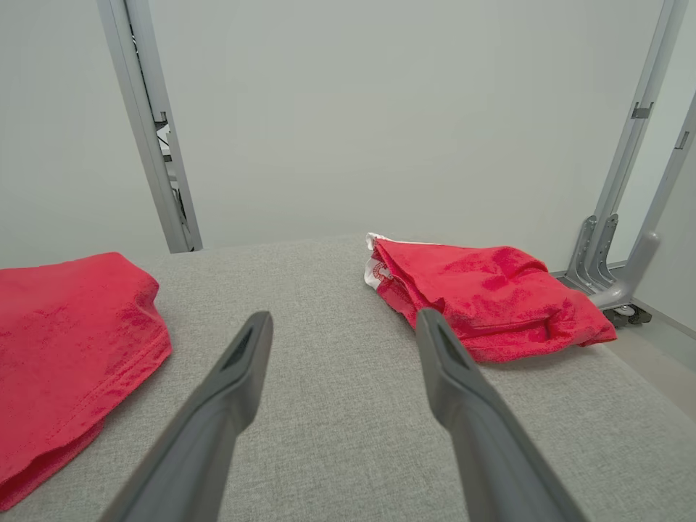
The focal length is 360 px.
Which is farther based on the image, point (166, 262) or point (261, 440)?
point (166, 262)

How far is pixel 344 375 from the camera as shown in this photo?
0.25 metres

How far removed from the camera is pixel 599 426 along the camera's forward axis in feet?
0.71

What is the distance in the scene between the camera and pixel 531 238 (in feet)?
3.03

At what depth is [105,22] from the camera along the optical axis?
52.5cm

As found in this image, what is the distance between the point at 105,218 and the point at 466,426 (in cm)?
75.2

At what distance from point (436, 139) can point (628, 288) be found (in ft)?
1.96

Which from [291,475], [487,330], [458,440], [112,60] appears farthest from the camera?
[112,60]

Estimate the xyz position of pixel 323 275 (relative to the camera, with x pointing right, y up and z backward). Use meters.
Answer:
(-0.026, -0.016, -0.382)

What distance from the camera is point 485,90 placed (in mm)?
721

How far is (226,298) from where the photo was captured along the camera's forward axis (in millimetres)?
340

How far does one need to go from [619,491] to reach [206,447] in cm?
21.7

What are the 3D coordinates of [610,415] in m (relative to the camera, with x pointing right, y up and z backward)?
(0.165, -0.097, -0.225)

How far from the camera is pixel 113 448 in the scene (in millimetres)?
200

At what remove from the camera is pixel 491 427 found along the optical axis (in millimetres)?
68

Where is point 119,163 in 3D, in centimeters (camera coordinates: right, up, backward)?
(-40.3, 17.2, -61.5)

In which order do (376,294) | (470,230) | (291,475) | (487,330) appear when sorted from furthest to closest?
(470,230) > (376,294) > (487,330) > (291,475)

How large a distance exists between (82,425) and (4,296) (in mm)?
128

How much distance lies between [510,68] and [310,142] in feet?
1.40

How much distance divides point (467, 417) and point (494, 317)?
210mm

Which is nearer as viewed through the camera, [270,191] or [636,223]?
[270,191]

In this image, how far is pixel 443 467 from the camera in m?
0.19

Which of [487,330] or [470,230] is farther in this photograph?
[470,230]
